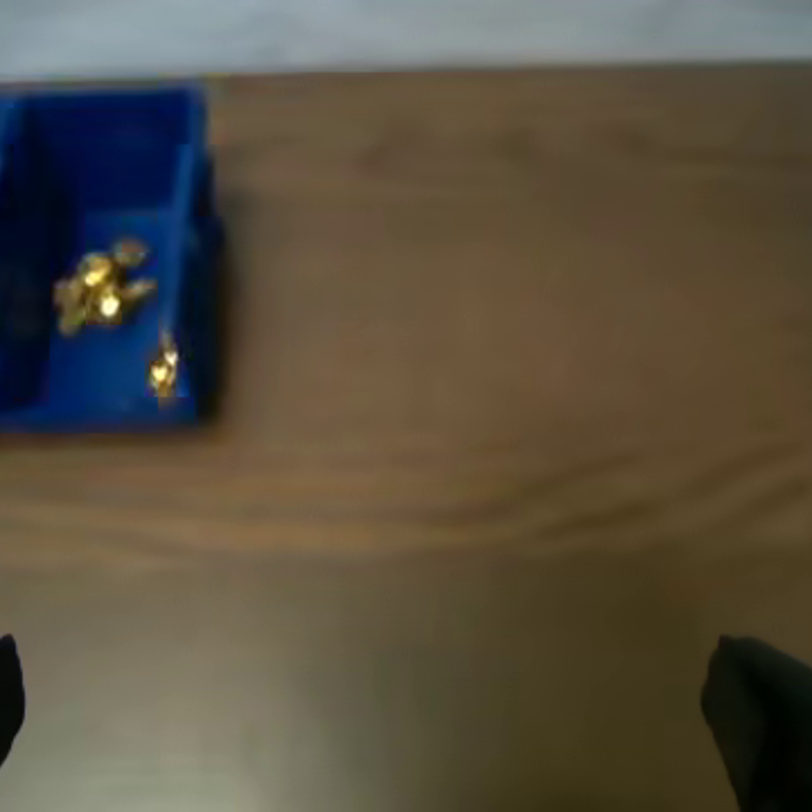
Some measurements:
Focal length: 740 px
How far forward must the end effector still travel before its fingertips draw level with the tray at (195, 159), in centimeters? 28.2 centimetres
Would a 20 centimetres advance of the TCP along its approach vector fall short of the gold candies? yes
What left-right shift would put the TCP in line with the gold candies, in centimeters? left by 14.8 centimetres
gripper cam: up or down to line up with the tray? up
